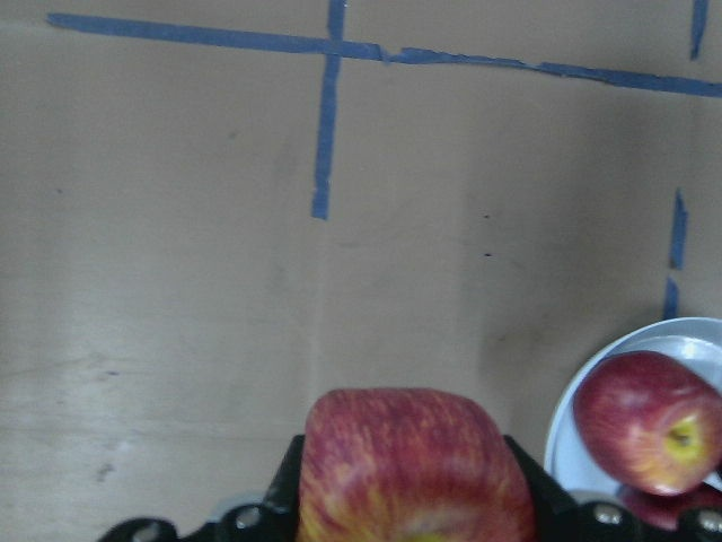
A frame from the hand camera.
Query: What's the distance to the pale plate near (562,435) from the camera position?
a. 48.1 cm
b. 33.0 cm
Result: b. 33.0 cm
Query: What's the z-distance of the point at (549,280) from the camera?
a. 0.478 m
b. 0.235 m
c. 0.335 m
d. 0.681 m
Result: c. 0.335 m
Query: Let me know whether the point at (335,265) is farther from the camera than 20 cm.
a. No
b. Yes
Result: b. Yes
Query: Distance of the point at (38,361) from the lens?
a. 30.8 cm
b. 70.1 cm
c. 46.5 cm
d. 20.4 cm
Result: a. 30.8 cm
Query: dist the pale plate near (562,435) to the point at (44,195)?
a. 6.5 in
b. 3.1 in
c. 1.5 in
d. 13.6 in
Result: d. 13.6 in
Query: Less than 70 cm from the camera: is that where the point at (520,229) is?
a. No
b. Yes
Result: b. Yes
